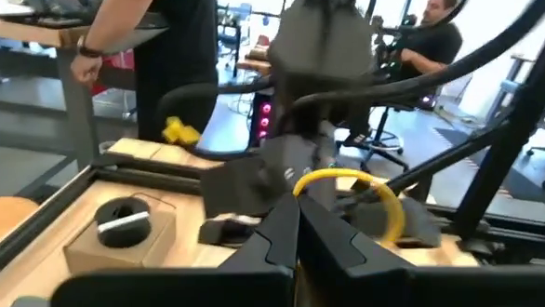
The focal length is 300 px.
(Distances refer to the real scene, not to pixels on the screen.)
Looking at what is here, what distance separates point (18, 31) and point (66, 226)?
77.0 cm

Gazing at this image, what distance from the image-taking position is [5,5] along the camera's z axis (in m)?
1.021

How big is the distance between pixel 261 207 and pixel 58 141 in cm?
170.3

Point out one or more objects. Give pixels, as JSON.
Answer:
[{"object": "yellow rubber band", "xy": [354, 187]}]

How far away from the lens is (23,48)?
1610mm

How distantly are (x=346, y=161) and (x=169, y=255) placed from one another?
7.440 feet

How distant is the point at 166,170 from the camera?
2.047 feet

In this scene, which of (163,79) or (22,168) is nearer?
(163,79)

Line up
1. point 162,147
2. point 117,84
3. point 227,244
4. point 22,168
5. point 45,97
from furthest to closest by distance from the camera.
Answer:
point 45,97 > point 22,168 > point 117,84 > point 162,147 > point 227,244

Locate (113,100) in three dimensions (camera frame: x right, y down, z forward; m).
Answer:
(-1.393, -0.461, 2.629)

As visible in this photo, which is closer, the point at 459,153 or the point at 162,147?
the point at 459,153

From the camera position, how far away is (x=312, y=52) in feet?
0.560

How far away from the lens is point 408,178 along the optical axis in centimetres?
54.2

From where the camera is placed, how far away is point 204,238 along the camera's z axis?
0.254 meters

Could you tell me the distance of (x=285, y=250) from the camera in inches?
2.54

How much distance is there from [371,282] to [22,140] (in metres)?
1.914

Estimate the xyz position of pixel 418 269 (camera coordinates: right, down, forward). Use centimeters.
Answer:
(1.8, 1.5, 3.8)

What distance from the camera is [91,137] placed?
1.146 meters
